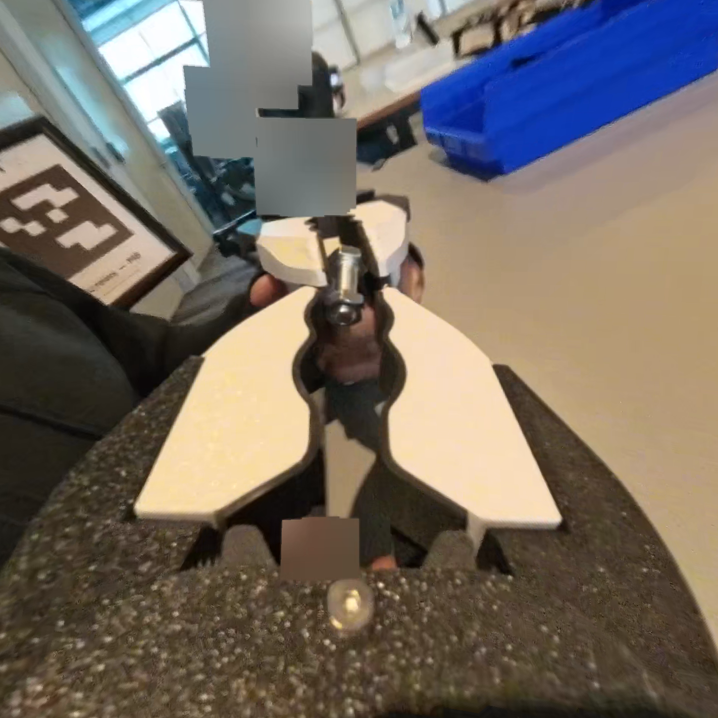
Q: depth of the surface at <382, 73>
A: 2.192 m.
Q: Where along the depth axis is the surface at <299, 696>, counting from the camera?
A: 0.045 m.
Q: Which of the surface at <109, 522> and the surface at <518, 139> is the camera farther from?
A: The surface at <518, 139>.
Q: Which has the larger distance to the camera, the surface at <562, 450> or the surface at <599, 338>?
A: The surface at <599, 338>.
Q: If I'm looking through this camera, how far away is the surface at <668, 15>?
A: 0.380 m.
